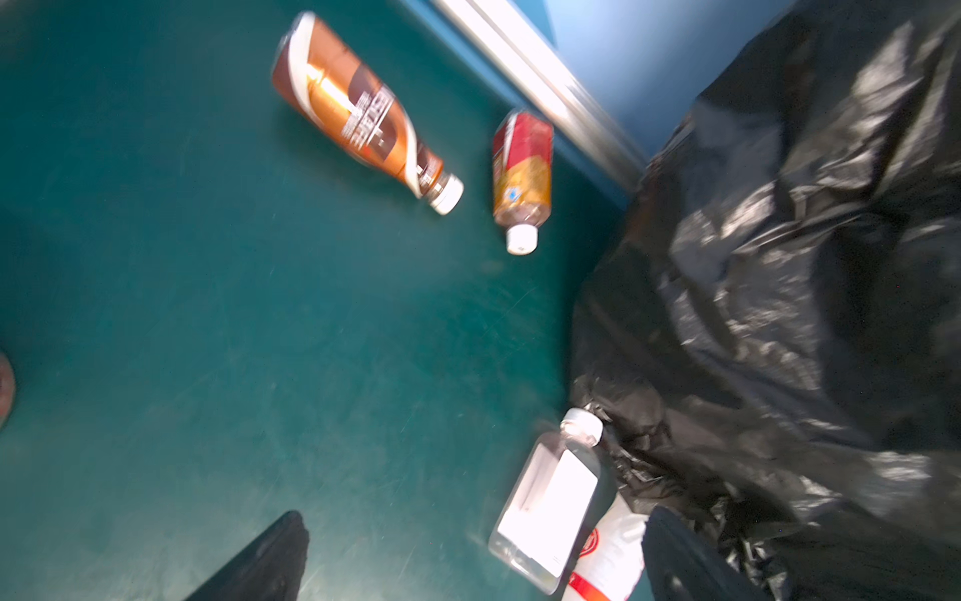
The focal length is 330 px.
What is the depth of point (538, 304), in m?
0.388
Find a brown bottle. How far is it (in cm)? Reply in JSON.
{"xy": [325, 82], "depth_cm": 24.4}
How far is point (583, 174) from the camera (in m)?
0.463
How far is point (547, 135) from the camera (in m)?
0.351
